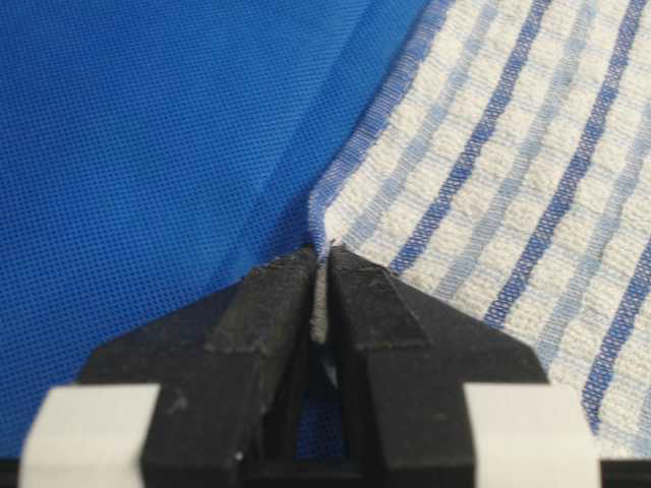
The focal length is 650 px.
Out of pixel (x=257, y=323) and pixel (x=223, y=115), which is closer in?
pixel (x=257, y=323)
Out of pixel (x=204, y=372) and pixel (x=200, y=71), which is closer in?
pixel (x=204, y=372)
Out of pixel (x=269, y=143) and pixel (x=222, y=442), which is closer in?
pixel (x=222, y=442)
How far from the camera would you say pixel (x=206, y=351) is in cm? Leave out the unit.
9.5
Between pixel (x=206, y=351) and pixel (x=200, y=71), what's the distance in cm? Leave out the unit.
10.7
